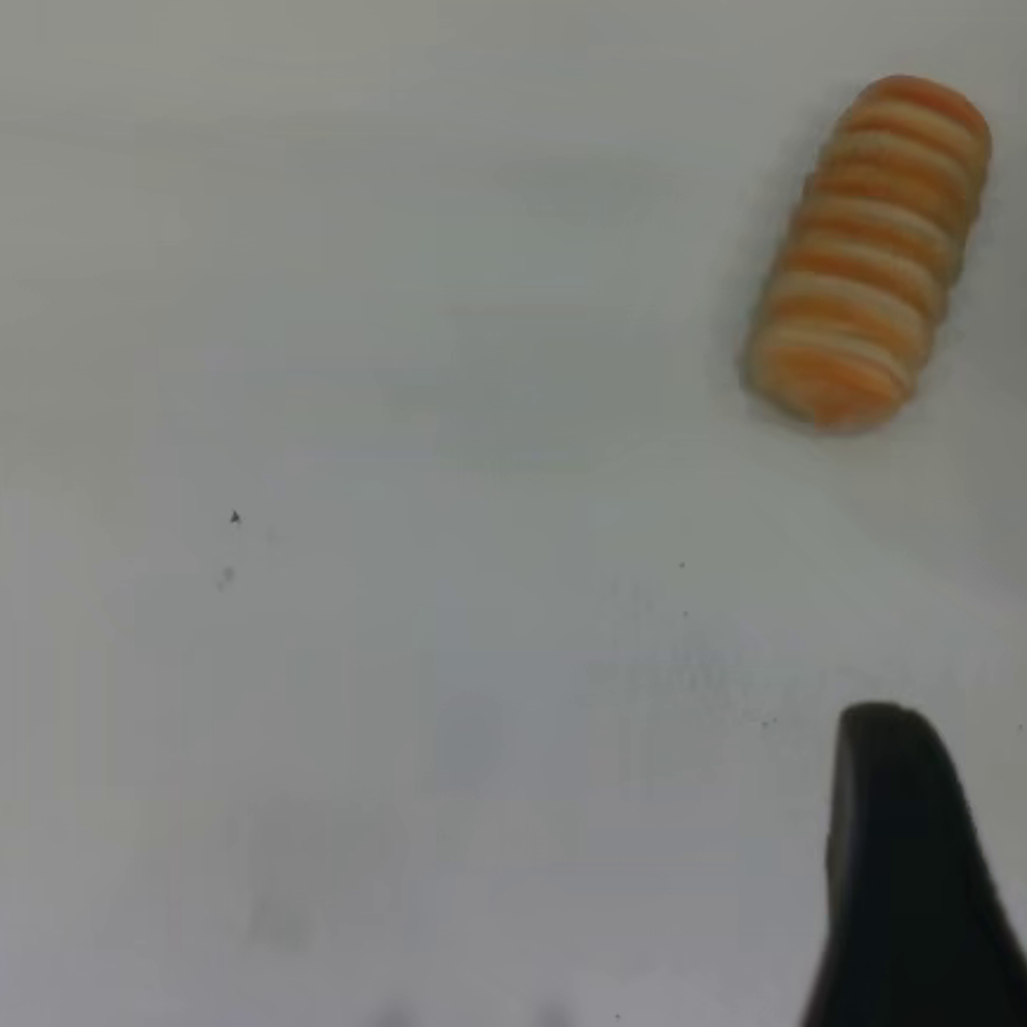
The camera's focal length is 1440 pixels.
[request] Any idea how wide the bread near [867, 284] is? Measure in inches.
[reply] ~2.5in
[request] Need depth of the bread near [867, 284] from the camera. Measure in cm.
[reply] ~50.7cm
